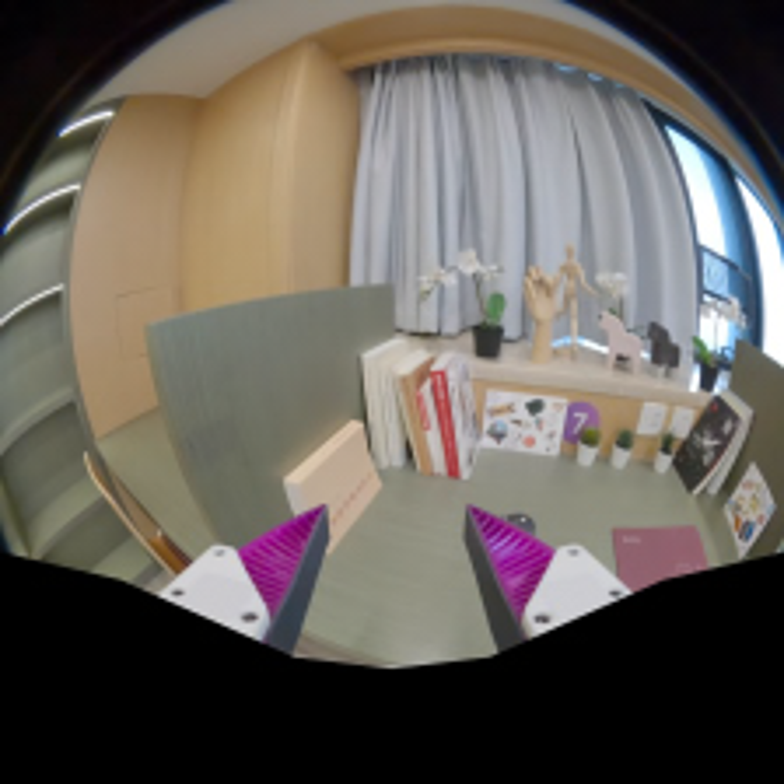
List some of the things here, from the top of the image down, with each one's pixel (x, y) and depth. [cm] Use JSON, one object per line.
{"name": "wooden mannequin figure", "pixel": [575, 278], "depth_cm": 70.8}
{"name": "white orchid plant", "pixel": [614, 285], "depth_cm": 65.3}
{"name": "wooden mannequin figure", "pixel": [540, 292], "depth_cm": 66.9}
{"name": "white orchid plant", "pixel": [491, 309], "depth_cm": 76.5}
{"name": "white horse figurine", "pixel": [621, 344], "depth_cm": 64.0}
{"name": "book", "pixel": [414, 372], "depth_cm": 62.3}
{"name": "book", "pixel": [449, 376], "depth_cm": 58.5}
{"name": "book", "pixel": [383, 407], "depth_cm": 66.0}
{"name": "book", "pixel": [428, 418], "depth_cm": 63.0}
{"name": "sticker sheet", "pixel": [512, 421], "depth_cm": 73.0}
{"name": "small potted plant", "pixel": [589, 439], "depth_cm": 63.0}
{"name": "small potted plant", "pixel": [624, 442], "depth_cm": 59.3}
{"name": "book", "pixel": [341, 477], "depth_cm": 52.6}

